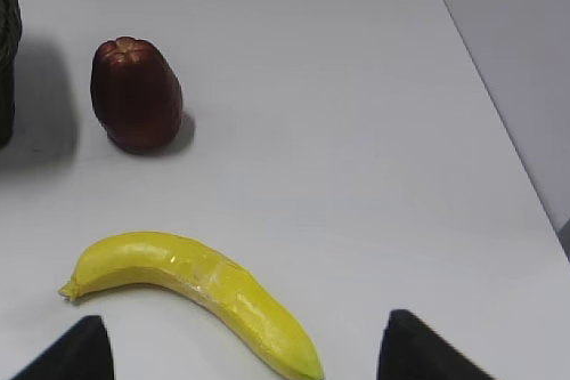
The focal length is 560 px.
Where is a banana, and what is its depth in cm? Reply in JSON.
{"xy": [178, 264], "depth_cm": 35.4}
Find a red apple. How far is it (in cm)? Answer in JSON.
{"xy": [135, 87], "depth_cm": 40.3}
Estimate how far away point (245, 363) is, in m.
0.35
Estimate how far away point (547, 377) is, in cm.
35.0
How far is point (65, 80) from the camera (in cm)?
50.3
